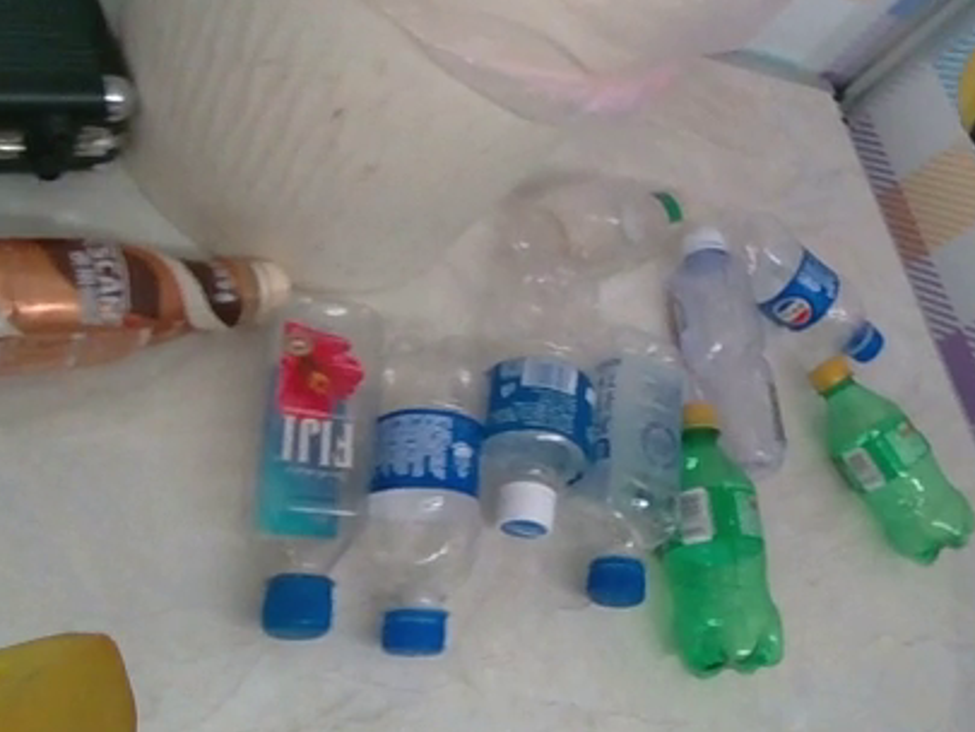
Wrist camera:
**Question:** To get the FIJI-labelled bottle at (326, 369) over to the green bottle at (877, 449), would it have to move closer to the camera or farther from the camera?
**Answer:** farther

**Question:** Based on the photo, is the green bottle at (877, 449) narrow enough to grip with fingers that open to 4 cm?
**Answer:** No

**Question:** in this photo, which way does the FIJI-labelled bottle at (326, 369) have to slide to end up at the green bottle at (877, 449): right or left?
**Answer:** right

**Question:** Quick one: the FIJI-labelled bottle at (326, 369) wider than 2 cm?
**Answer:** Yes

